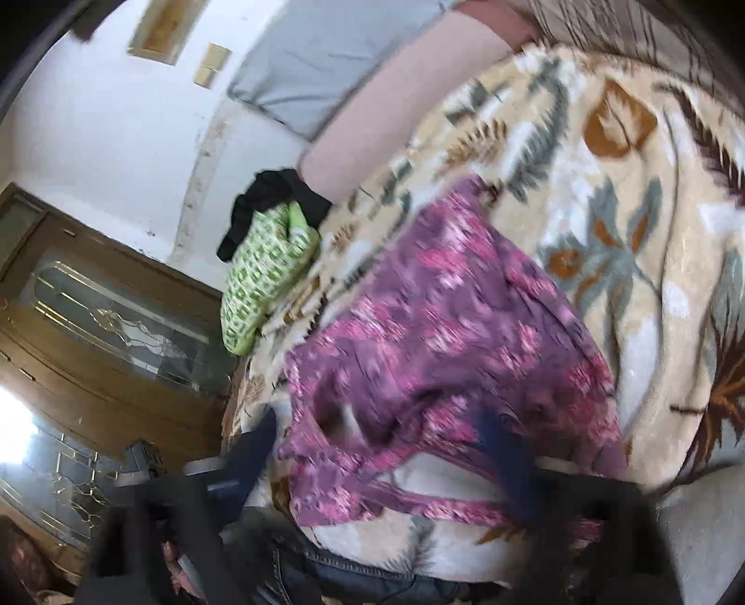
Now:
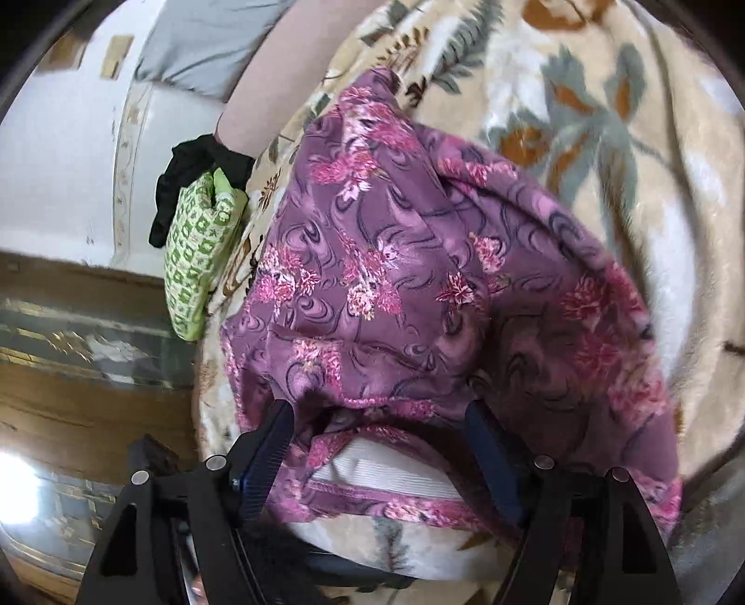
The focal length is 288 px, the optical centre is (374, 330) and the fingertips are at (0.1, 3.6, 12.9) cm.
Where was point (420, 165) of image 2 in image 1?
[496, 273]
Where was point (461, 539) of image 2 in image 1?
[479, 535]
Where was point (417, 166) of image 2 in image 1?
[494, 274]
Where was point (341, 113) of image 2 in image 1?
[444, 213]
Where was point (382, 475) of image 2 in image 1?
[427, 482]
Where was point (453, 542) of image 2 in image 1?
[473, 537]
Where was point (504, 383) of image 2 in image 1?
[527, 421]
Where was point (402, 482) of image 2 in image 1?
[443, 487]
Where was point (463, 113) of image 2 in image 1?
[527, 224]
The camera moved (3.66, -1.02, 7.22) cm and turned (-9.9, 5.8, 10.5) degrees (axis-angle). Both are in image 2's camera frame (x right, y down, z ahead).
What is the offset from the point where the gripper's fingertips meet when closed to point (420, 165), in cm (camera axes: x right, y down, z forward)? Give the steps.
Same point in image 1: (496, 273)
Lens distortion: too large to triangulate
Depth ≈ 11.6 cm
Right of the camera ≈ 2.1 cm
Down from the camera ≈ -7.6 cm
From the fingertips = (right, down, depth) - fingertips = (2.1, -7.6, 11.6) - (0.1, 3.6, 12.9) = (2.0, -11.2, -1.3) cm
Between the fingers? no
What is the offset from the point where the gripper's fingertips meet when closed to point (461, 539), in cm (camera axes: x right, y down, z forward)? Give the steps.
Same point in image 1: (479, 535)
Lens distortion: significant, but it mostly cancels in the depth
Without the rotation = (479, 535) rotated by (9.9, -5.8, -10.5) degrees = (466, 446)
Parallax in y = 446 - 539 = -93 px
Pixels from centre = 446 - 330 = 116 px
Depth = (focal length · move down - pixels from centre · move ahead) / parallax = (288 · (-1.02) - 116 · 7.22) / (-93) = (-293.76 - 837.52) / (-93) = -1131.28 / (-93) = 12.2 cm
Right of the camera ≈ 4.8 cm
Down from the camera ≈ 11.5 cm
From the fingertips = (right, down, depth) - fingertips = (4.8, 11.5, 12.2) - (0.1, 3.6, 12.9) = (4.7, 7.9, -0.7) cm
Between the fingers? no
